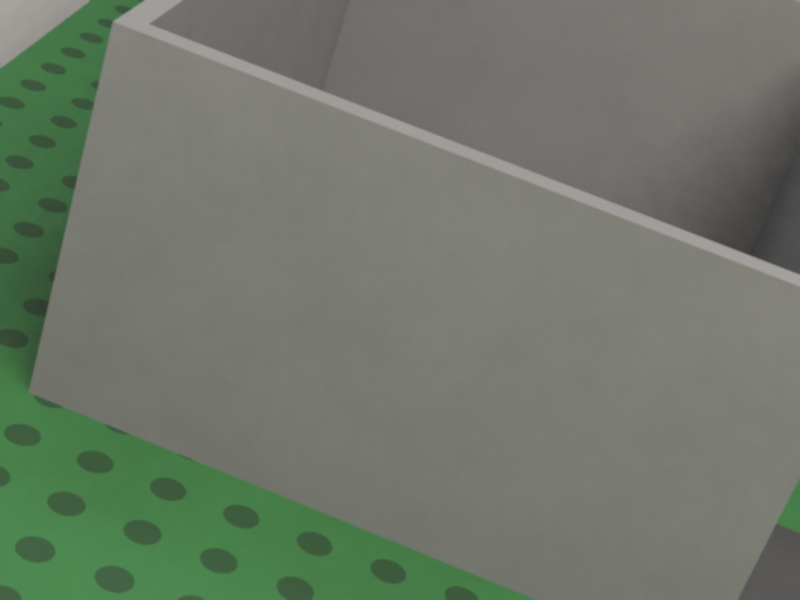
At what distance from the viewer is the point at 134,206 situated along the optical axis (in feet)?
2.127

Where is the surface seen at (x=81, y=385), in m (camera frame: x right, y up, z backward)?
(-0.132, -0.035, -0.689)

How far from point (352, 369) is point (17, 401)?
0.475ft

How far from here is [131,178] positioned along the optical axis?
2.111 feet

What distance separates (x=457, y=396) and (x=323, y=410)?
0.056 meters

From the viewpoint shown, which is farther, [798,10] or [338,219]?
[798,10]

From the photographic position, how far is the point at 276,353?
25.99 inches

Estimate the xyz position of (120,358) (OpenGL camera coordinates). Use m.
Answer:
(-0.114, -0.024, -0.679)

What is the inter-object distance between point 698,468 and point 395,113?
0.446m

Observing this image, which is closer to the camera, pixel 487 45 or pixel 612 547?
pixel 612 547

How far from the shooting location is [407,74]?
3.328 feet

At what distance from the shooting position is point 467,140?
40.26 inches

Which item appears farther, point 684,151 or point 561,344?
point 684,151

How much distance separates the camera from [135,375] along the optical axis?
0.681 m

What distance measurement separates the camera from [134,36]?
2.029 ft

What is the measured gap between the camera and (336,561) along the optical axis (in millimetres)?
661

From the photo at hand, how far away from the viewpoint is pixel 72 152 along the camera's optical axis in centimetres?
89.7

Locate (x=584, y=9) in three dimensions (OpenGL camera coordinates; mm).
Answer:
(108, 170, -971)

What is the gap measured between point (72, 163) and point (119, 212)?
24.7 centimetres

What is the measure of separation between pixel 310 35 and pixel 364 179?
328 mm

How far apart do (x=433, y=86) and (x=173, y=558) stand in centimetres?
45.6
